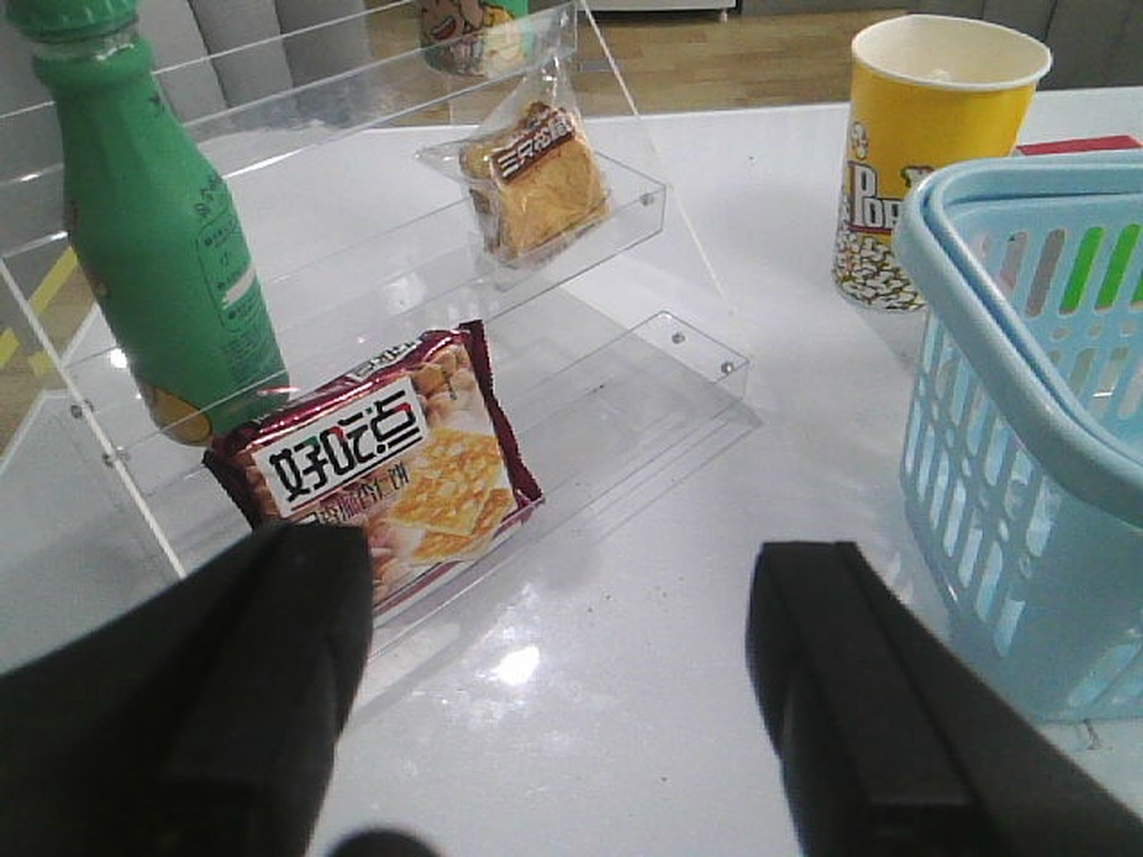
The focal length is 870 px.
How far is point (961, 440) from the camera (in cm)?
40.8
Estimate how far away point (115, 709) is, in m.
0.073
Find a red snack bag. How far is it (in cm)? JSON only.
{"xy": [402, 450], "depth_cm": 42.4}
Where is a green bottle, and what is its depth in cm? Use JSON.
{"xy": [149, 206], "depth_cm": 34.2}
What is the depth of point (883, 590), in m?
0.099
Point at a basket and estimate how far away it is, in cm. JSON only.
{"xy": [1022, 249], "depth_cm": 44.4}
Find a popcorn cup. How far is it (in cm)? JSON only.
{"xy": [942, 88], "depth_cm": 51.9}
